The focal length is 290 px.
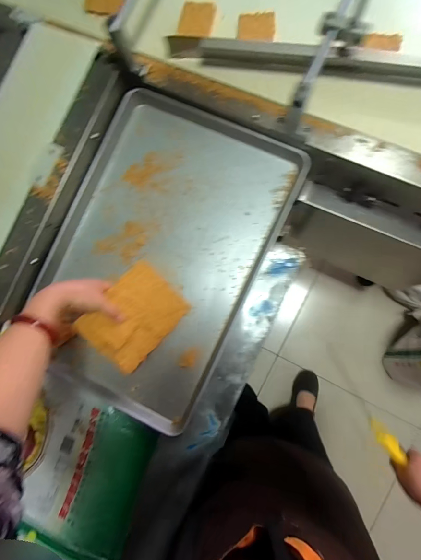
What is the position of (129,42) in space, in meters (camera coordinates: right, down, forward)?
(-0.150, -0.439, 0.549)

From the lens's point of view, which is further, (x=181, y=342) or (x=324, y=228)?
(x=324, y=228)

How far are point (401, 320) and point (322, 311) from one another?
0.936ft

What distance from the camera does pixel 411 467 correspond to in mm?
500

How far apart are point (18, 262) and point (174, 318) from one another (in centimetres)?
31.2

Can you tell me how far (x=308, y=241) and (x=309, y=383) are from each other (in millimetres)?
541

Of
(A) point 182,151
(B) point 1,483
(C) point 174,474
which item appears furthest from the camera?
(A) point 182,151

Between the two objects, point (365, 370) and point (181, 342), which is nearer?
point (181, 342)

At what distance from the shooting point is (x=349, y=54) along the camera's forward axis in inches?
19.48

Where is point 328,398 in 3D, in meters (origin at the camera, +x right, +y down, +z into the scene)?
(0.468, 0.471, 1.153)

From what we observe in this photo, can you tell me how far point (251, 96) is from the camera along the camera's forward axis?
54.5 centimetres

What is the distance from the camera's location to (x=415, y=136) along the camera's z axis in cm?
60.4

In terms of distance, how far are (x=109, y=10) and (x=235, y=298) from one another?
0.661 m

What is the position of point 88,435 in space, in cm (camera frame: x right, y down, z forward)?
(-24.1, 30.7, 56.8)

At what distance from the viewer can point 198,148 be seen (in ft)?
2.000

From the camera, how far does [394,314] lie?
111.8 cm

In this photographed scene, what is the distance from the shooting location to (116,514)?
1.794 feet

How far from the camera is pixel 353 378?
1149 millimetres

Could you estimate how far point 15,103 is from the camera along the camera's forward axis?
0.620 m

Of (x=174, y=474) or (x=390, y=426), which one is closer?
(x=174, y=474)

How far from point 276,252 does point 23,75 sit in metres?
0.635

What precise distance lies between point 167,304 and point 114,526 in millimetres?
432

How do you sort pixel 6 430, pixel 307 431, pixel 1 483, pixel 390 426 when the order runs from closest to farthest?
pixel 1 483
pixel 6 430
pixel 307 431
pixel 390 426
